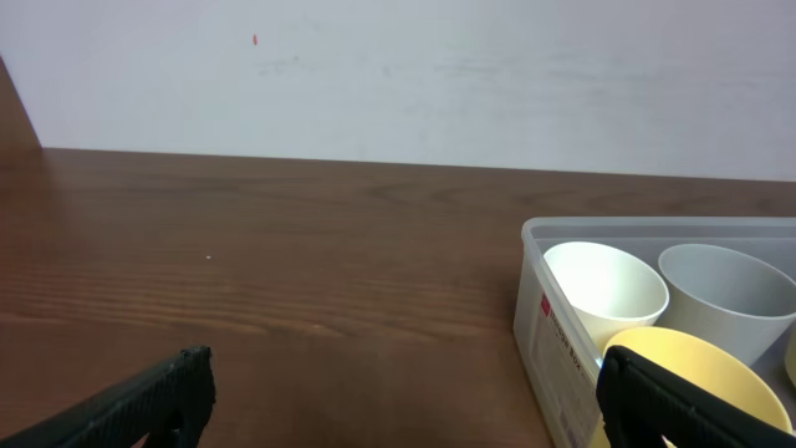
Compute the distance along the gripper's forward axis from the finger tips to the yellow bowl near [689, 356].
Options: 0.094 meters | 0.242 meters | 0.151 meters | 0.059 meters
0.094 meters
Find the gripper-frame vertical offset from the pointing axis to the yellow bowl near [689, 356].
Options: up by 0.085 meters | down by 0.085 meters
down by 0.085 meters
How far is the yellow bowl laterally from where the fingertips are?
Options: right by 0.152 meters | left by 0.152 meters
right by 0.152 meters
